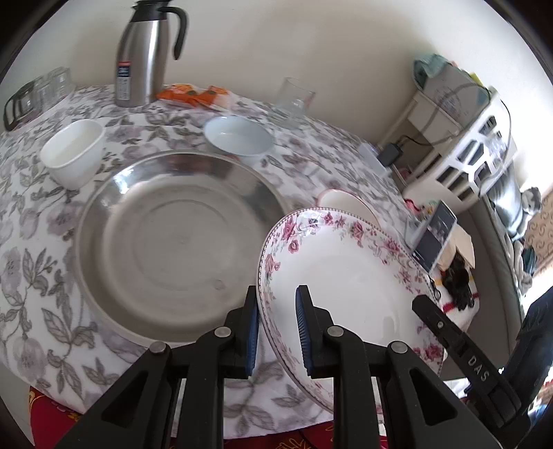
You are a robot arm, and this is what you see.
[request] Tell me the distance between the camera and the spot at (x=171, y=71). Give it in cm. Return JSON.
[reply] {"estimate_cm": 40.6}
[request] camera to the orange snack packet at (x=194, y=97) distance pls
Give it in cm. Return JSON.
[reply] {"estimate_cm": 36.1}
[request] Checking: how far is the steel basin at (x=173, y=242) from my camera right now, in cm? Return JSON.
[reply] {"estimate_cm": 20.8}
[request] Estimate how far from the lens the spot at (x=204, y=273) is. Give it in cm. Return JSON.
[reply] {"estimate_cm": 20.3}
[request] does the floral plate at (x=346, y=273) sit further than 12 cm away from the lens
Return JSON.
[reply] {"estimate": true}
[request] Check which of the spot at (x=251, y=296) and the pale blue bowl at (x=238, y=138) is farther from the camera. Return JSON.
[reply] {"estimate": "pale blue bowl at (x=238, y=138)"}
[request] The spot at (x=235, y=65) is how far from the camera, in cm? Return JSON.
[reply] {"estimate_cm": 43.4}
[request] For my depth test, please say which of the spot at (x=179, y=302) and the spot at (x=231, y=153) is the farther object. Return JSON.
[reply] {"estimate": "spot at (x=231, y=153)"}
